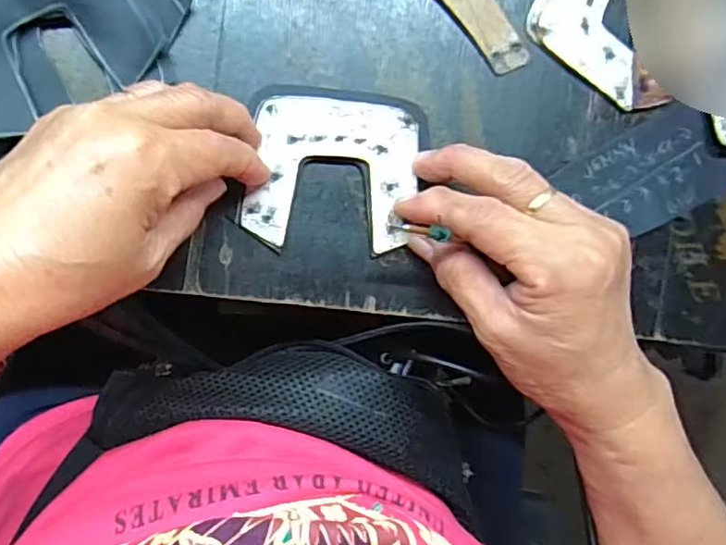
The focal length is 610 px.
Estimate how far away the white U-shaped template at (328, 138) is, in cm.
29.8
